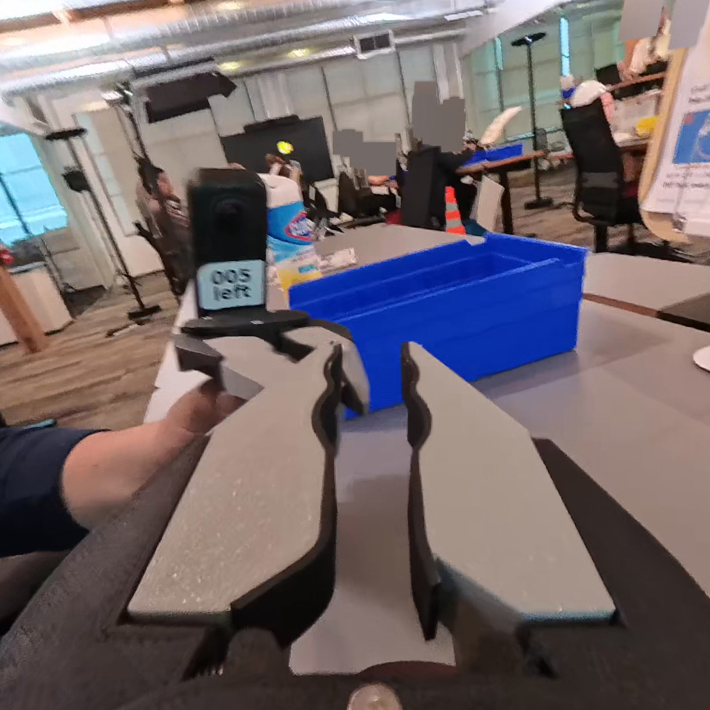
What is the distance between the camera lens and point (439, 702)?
1.85 inches

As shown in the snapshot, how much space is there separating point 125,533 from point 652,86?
18.152 feet

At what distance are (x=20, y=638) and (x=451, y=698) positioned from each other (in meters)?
0.054

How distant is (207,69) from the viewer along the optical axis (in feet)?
5.210

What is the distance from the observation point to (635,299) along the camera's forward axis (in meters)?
0.577

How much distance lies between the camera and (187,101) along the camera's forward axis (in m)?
1.609

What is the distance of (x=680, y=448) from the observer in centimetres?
30.8

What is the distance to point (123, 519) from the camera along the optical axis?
76mm

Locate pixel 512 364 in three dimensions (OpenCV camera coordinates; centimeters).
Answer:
(16.3, 1.3, 47.4)

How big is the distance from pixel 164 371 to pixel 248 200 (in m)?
0.544

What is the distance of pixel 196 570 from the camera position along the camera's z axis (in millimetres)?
67

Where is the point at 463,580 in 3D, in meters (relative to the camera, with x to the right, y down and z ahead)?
(0.016, 0.033, 0.064)

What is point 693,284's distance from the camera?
0.577 m

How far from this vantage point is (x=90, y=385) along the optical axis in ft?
11.334

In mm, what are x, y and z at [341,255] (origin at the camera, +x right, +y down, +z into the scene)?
(-32, -273, 1382)
